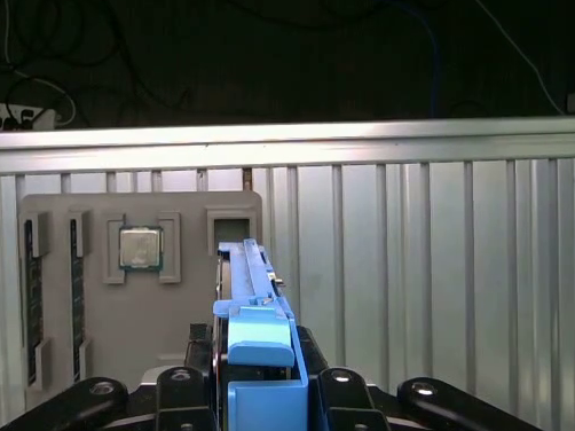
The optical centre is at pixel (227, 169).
Q: how far is the disk from the camera along each axis (x right, y down, z forward)? give three numbers in centimeters.
A: (0.8, 4.4, 18.1)
Q: Could you estimate the x, y, z coordinates of the processor chip relative to the camera? I'd like them in centimeters, and the axes are x right, y down, z forward.
A: (-7.3, 6.5, 37.9)
